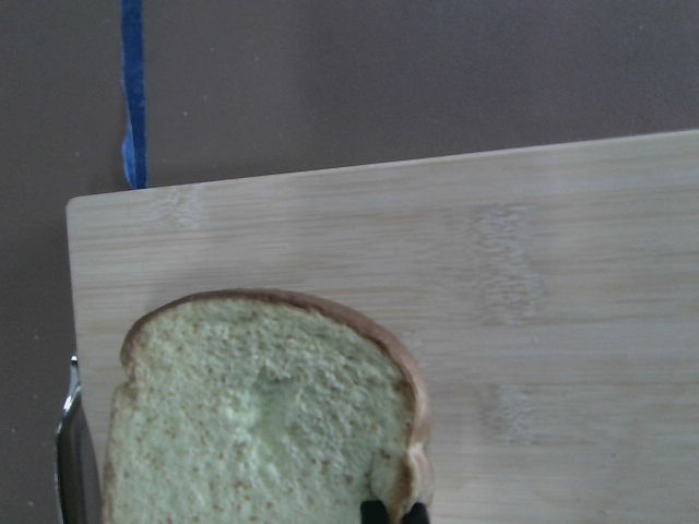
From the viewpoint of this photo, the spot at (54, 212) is 22.2 centimeters away.
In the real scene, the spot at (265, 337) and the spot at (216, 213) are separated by 5.3 centimeters, point to point.
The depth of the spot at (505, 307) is 16.1 centimeters.
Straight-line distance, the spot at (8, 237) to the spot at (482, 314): 21.0 centimeters.
